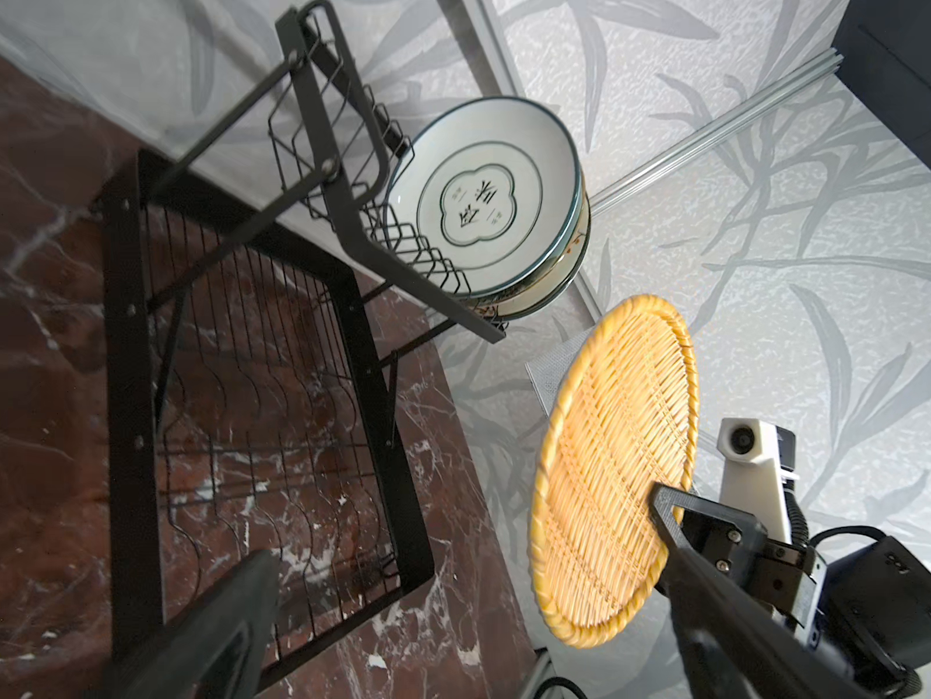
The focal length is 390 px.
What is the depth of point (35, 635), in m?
0.220
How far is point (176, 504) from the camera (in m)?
0.307
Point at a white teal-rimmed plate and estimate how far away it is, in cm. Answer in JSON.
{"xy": [488, 187], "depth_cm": 39.7}
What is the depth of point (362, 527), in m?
0.476
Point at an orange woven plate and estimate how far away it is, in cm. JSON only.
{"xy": [620, 440], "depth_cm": 22.8}
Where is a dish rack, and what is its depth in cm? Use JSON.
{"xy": [259, 452], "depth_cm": 39.6}
